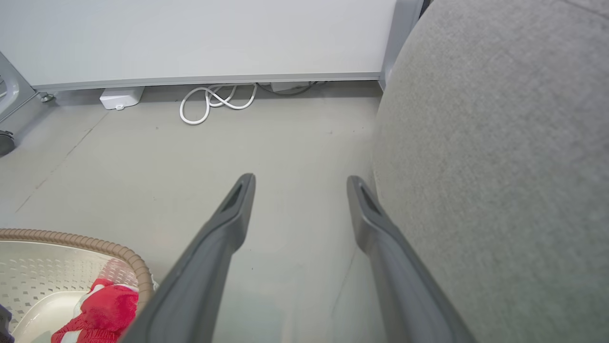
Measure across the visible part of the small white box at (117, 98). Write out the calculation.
True span: about 10.2 cm
Edge pixels: (100, 99), (140, 97)
Span in pixels = sqrt((140 - 100)^2 + (99 - 97)^2) = 40 px
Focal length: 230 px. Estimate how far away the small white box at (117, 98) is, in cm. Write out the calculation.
Distance = focal length * true span / span in pixels = 230 * 10.2 / 40 = 58.6 cm
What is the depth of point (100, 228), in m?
0.398
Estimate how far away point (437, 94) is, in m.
0.160
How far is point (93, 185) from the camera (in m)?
0.461
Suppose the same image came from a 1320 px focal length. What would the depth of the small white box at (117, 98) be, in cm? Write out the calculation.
Distance = focal length * true span / span in pixels = 1320 * 10.2 / 40 = 336.6 cm
